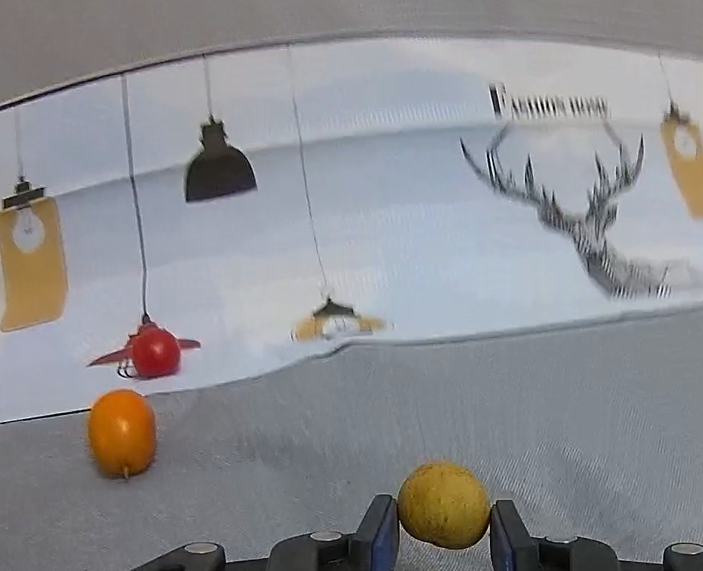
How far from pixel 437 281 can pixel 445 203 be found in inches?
2.93

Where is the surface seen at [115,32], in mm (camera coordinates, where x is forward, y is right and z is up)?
(405, -196, 209)

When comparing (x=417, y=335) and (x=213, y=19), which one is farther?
(x=213, y=19)

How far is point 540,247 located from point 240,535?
0.334 m

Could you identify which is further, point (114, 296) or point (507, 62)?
point (507, 62)

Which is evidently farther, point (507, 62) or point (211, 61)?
point (507, 62)

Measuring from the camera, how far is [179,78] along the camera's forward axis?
41.8 cm

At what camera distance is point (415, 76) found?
44.8 cm

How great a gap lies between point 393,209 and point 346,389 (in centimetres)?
19.3

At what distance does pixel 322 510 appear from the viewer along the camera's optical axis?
20.6 cm

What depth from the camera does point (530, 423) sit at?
0.249m

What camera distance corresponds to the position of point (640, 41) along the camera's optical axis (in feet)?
1.618

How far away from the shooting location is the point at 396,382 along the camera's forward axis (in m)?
0.295

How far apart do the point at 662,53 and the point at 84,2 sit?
1.787ft

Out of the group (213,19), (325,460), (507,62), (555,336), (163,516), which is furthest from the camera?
(507,62)

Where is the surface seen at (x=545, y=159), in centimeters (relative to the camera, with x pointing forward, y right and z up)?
(46.5, 16.1, 11.2)

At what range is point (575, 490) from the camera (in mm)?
201

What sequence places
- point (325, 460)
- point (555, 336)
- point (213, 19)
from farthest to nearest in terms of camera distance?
point (213, 19)
point (555, 336)
point (325, 460)

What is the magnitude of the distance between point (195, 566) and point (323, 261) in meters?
0.352

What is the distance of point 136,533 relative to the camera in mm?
199

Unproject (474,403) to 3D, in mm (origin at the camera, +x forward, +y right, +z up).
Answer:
(269, 60, -57)

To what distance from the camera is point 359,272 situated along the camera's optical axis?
42.3 centimetres

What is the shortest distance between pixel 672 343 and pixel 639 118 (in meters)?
0.273
